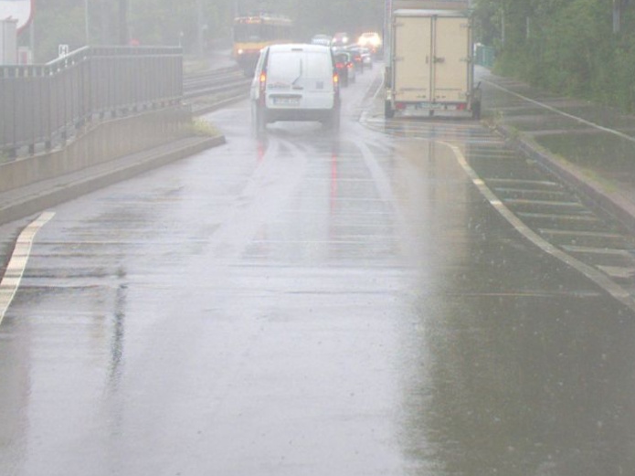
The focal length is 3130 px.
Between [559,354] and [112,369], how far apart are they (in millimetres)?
35159

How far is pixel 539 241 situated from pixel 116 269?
115ft

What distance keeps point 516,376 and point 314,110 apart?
137ft

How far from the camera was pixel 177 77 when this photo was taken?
47.5 meters

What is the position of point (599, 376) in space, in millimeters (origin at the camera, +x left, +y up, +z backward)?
(-2005, -981, -22242)

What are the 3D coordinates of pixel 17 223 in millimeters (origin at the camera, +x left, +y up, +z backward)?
(2581, 123, -27060)

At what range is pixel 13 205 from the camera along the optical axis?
28541 mm

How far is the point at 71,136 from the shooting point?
3532 cm

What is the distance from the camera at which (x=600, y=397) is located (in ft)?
72.9

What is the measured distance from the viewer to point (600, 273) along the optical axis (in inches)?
875

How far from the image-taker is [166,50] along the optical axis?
46252 mm

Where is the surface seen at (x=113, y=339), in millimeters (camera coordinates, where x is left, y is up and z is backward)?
(3682, -1825, -56895)

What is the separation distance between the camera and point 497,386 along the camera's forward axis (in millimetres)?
22196

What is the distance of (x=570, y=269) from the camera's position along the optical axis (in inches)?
877

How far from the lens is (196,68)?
5086 cm

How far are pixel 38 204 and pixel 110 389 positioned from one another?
92.6 ft

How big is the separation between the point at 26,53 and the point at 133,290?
79.9ft
